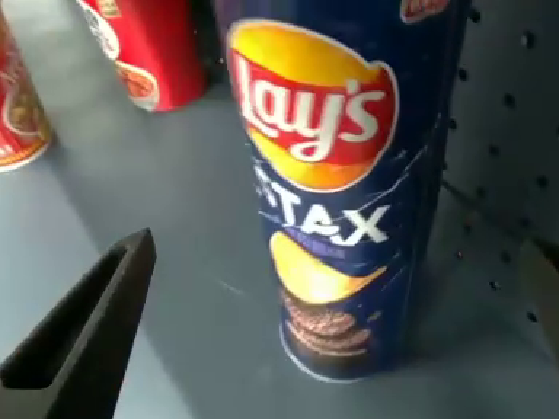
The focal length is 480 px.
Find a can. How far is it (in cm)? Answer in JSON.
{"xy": [141, 28], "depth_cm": 32.5}
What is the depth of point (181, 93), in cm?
37.7
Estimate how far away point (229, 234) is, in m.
0.338
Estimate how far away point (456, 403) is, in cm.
25.0
